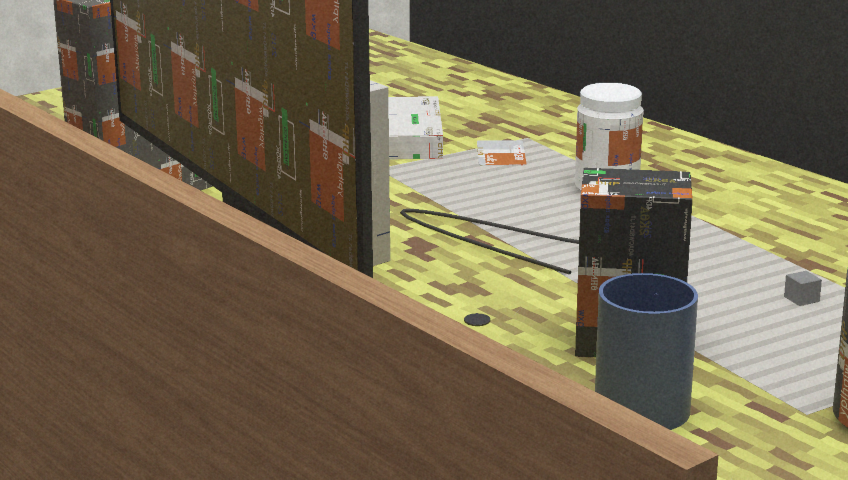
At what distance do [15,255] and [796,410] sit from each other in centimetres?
61.7

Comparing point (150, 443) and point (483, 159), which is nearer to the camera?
point (150, 443)

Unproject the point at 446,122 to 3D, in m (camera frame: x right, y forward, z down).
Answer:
(0.027, 1.957, -0.143)

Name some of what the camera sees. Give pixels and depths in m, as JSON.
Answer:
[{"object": "monitor", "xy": [259, 107], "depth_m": 1.312}, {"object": "mug", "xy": [647, 345], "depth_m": 1.210}]

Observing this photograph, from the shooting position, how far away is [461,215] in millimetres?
1667

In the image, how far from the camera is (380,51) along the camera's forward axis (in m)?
2.26

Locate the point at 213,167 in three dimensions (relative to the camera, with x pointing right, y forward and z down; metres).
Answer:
(-0.187, 1.423, -0.064)

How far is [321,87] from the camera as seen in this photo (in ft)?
3.96

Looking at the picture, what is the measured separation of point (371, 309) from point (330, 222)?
41.7 cm

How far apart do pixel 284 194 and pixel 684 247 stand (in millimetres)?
329

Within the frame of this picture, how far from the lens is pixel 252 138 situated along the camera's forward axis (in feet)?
4.39

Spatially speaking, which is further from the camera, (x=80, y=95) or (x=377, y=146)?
(x=80, y=95)

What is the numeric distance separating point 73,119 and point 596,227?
2.009 feet

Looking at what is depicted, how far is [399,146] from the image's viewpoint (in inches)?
71.87

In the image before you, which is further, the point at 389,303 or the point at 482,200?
the point at 482,200

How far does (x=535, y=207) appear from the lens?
1.69m

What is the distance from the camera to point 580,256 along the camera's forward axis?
1.32m

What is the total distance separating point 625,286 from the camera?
1.27 metres
